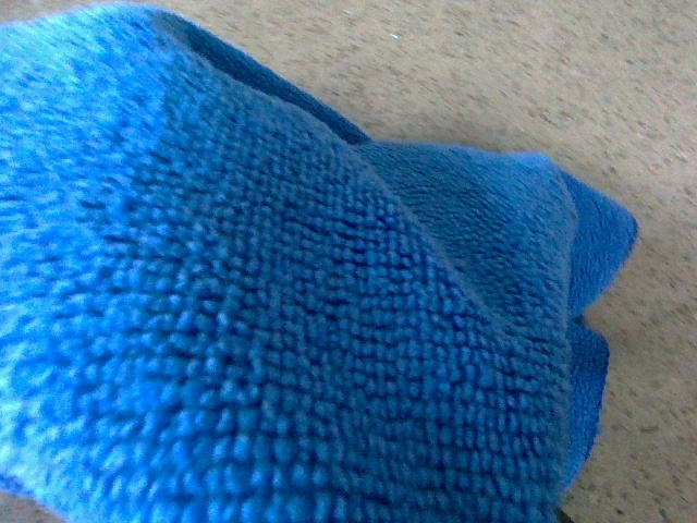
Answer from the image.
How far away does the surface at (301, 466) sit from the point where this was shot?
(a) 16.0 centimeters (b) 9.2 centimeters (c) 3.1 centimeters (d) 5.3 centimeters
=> d
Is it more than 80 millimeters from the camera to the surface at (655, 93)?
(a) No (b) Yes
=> b
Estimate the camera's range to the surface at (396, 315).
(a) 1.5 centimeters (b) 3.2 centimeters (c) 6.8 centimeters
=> c
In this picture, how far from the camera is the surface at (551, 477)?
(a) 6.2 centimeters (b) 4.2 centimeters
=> a
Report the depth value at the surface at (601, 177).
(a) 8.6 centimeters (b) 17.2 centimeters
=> b
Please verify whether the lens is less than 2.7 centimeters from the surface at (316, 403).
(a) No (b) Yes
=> a
